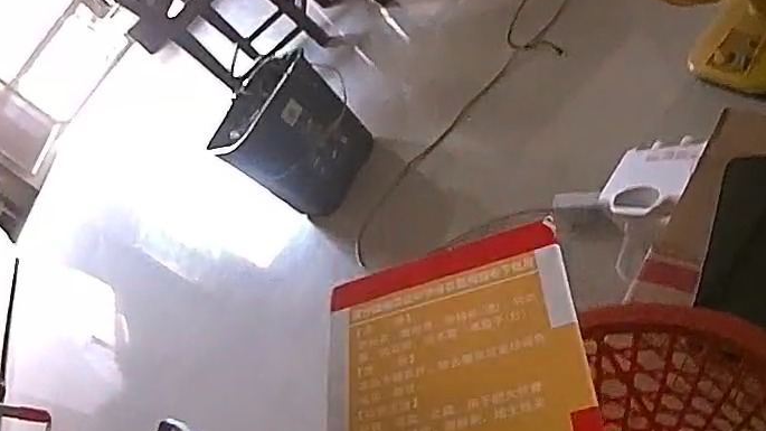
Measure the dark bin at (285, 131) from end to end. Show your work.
True size ≈ 26.5 cm
Opposite edges: (263, 185), (330, 86)
Size in pixels = √((330 − 263)² + (185 − 86)²) = 120 px
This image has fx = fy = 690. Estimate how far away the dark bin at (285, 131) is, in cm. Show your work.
Depth = focal length × true size ÷ size in pixels = 690 × 26.5 ÷ 120 = 152.4 cm
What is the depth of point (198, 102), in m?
2.685
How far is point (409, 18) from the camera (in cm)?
186.3
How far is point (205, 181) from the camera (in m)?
2.160
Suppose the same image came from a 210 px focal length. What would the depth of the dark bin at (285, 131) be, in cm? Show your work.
Depth = focal length × true size ÷ size in pixels = 210 × 26.5 ÷ 120 = 46.4 cm
